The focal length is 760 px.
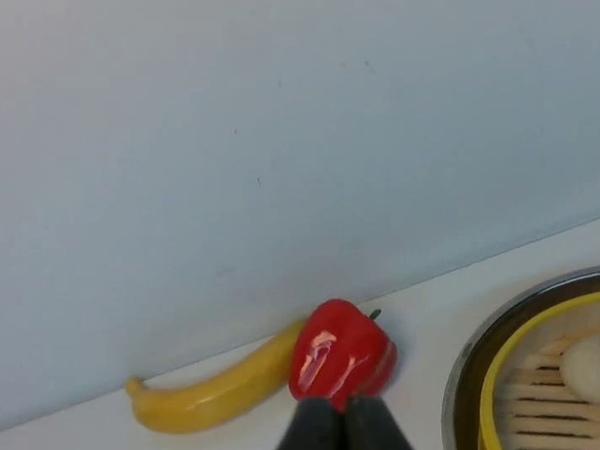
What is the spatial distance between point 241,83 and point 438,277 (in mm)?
275

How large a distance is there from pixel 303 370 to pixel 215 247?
0.120 meters

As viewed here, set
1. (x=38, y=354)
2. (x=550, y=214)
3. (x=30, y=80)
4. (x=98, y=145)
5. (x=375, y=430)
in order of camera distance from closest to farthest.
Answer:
(x=375, y=430) < (x=30, y=80) < (x=98, y=145) < (x=38, y=354) < (x=550, y=214)

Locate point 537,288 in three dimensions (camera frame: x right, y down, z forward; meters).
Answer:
(0.176, 0.047, 0.552)

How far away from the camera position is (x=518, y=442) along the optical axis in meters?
0.497

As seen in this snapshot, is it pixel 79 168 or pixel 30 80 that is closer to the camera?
pixel 30 80

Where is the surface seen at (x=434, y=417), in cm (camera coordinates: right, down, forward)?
(10.4, 14.9, 57.4)

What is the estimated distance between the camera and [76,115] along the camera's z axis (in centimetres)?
49.8

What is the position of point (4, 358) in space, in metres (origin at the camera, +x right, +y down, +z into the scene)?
(-0.237, 0.108, 0.616)

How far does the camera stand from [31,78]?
475 mm

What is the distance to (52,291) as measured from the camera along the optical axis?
58.5 centimetres

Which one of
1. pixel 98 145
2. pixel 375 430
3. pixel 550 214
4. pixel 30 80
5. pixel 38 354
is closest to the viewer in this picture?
pixel 375 430

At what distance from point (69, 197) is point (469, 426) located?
31.7 centimetres

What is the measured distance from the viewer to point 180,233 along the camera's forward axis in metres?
0.582

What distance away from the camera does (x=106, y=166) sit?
1.731 ft

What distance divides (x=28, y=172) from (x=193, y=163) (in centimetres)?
10.9

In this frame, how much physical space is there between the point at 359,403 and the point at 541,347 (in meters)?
0.468

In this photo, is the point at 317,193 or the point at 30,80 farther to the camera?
the point at 317,193

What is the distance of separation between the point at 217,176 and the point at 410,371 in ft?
0.733

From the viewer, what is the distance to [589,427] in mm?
499

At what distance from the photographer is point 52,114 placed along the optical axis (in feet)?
1.618

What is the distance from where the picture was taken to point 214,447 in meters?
0.599

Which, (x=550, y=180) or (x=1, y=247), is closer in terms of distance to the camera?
(x=1, y=247)
